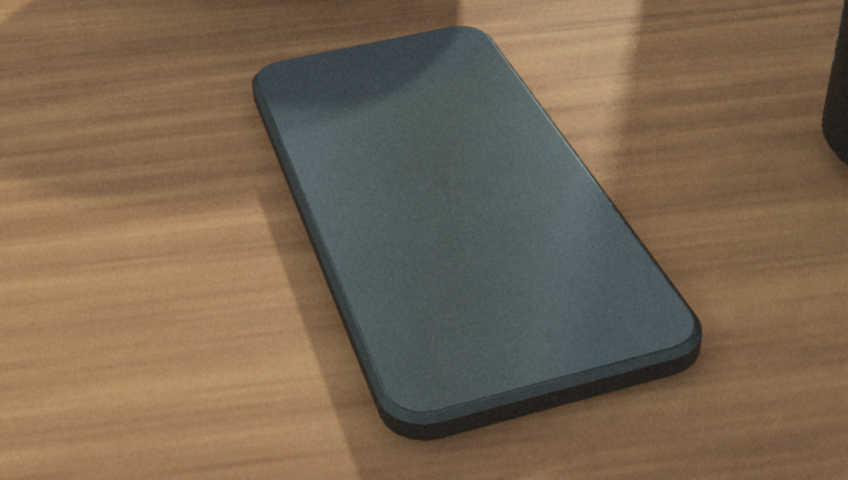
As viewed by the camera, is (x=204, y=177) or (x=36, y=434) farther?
(x=204, y=177)

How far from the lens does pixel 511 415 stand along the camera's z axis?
26.2 cm

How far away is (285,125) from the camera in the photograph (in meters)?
0.342

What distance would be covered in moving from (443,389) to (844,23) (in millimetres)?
141

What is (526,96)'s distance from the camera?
0.348 meters

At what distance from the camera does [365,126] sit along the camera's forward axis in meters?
0.340

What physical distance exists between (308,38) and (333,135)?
0.069m

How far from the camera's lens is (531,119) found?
339mm

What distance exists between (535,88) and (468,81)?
0.023 meters

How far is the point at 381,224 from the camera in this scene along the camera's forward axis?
1.004 ft

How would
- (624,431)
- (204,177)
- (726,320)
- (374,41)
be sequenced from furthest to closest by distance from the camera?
(374,41) > (204,177) > (726,320) > (624,431)

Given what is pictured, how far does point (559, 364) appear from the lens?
0.871 ft

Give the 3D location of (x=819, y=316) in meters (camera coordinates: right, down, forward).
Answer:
(0.091, 0.018, 0.285)

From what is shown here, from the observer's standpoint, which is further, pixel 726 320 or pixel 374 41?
pixel 374 41

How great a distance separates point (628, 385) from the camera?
0.268 m

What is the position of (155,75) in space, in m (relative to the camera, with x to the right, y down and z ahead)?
(-0.083, -0.051, 0.382)

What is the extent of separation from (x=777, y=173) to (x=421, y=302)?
109 mm

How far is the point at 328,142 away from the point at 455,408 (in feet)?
0.341

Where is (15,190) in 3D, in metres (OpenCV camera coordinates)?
(-0.111, -0.014, 0.338)

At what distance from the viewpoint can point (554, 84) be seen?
0.367 meters

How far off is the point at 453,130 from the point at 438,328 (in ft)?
0.257

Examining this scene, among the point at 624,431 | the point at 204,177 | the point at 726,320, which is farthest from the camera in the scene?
the point at 204,177
